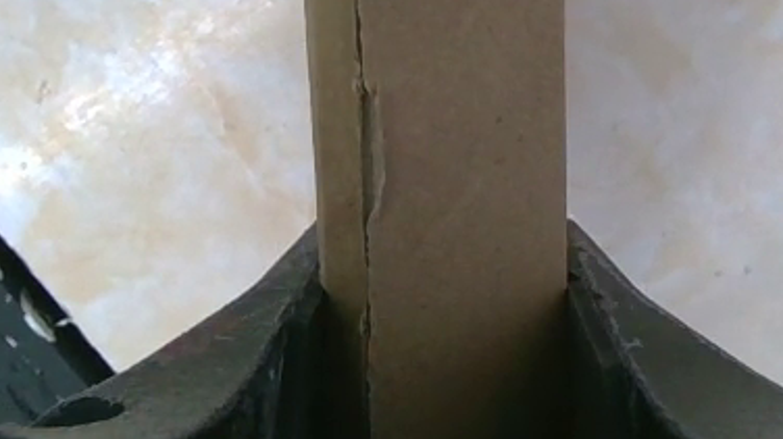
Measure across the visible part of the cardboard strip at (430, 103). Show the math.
True size ~ 2.9 cm
Opposite edges: (312, 106), (562, 100)
Size in the image = sqrt((562 - 312)**2 + (106 - 100)**2) = 250 px
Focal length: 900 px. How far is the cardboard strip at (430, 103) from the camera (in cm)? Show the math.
Distance from the camera = focal length * true size / size in the image = 900 * 2.9 / 250 = 10.4 cm
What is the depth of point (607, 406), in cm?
8.9
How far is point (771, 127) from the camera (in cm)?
25.3
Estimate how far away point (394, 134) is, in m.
0.101
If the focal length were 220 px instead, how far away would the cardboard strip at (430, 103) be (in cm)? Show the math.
Distance from the camera = focal length * true size / size in the image = 220 * 2.9 / 250 = 2.6 cm
